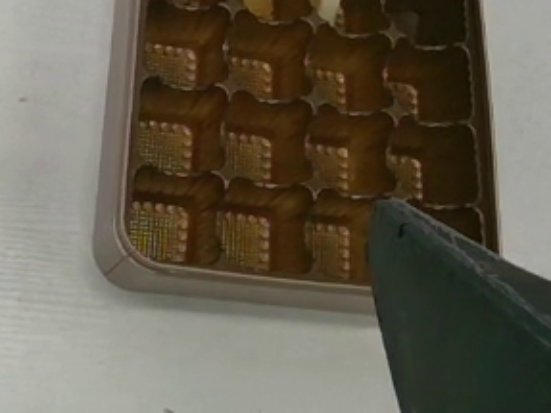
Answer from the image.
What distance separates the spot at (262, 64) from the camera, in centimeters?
43.5

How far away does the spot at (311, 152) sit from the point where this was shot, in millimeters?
436

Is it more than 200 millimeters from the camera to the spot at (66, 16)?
Yes

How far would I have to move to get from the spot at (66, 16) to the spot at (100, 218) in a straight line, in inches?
4.5

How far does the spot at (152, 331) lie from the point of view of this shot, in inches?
15.7

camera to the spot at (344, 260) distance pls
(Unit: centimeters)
43.1

